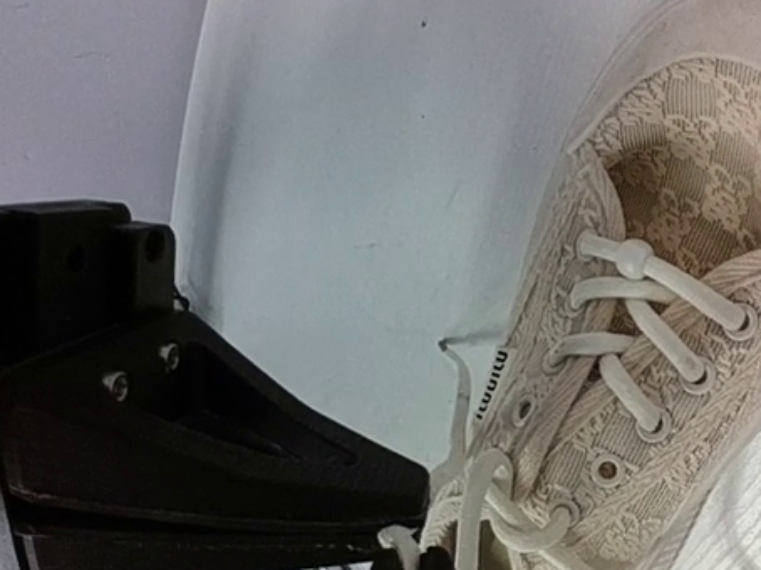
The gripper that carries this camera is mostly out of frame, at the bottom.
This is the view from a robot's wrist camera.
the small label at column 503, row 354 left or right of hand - Right
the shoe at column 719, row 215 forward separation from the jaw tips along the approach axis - 66 mm
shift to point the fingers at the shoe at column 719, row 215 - Right: 76 mm / up: 42 mm
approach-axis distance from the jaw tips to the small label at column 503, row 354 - 77 mm
